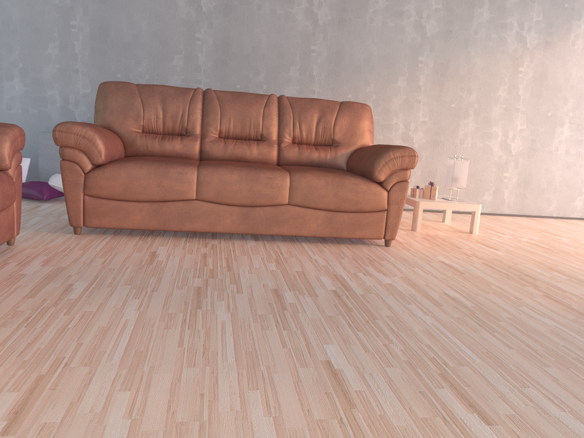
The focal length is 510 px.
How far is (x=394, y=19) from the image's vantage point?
4743mm

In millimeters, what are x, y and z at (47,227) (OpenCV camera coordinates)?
(-1513, 51, 3124)

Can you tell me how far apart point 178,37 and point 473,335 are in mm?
3717

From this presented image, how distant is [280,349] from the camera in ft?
5.30

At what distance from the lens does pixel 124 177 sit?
2.92 meters

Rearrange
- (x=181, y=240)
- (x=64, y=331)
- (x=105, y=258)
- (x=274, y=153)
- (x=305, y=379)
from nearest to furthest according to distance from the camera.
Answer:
(x=305, y=379), (x=64, y=331), (x=105, y=258), (x=181, y=240), (x=274, y=153)

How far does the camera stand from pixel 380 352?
1650 mm

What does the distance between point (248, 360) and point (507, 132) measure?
4466 mm

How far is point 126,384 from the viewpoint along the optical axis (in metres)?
1.33

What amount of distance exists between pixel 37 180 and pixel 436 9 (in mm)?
3992

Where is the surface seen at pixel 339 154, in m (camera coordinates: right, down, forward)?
(0.35, -0.48, 3.75)

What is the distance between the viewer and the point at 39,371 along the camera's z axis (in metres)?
1.36

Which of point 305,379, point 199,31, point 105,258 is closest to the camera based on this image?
point 305,379

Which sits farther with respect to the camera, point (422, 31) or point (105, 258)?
point (422, 31)

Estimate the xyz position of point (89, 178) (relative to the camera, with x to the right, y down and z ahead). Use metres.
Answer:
(-1.16, -0.23, 2.90)

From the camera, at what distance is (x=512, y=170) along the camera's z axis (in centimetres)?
519

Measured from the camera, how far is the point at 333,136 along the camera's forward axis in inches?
149

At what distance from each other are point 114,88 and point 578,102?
177 inches

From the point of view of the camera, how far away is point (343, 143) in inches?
150

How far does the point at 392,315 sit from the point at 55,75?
3.78 m

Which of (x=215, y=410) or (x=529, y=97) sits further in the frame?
(x=529, y=97)

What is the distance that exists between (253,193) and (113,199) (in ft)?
2.67

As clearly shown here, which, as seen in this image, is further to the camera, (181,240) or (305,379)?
(181,240)
